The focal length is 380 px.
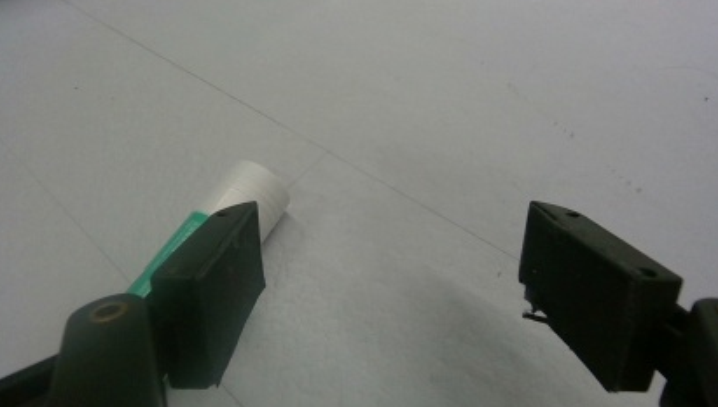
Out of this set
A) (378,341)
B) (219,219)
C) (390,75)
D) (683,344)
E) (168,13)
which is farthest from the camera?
(168,13)

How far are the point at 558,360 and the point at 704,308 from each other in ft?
0.215

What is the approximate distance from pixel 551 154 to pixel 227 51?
187 millimetres

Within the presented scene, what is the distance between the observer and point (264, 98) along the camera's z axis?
0.199m

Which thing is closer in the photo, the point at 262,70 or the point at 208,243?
the point at 208,243

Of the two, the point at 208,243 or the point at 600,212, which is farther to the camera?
the point at 600,212

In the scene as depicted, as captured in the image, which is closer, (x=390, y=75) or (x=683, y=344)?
(x=683, y=344)

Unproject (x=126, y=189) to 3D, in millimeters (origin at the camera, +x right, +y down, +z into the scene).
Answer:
(-104, -6, 168)

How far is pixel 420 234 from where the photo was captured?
0.146 meters

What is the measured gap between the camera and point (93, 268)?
5.78 inches

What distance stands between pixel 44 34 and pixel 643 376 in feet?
1.157

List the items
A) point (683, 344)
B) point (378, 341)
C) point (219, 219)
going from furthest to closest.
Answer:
point (378, 341) > point (219, 219) > point (683, 344)

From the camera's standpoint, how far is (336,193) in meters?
0.160

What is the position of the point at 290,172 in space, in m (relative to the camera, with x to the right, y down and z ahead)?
(-0.030, -0.014, 0.168)

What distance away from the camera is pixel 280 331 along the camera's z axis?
0.128 metres

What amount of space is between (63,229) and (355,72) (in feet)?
0.509

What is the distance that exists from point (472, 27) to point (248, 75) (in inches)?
5.27

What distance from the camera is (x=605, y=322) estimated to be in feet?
0.233

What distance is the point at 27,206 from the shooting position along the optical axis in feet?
0.545

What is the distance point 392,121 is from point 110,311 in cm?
14.5

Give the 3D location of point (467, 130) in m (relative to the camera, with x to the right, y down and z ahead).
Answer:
(0.050, -0.034, 0.177)

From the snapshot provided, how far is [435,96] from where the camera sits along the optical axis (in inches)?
7.52

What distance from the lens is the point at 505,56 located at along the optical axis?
20.7cm
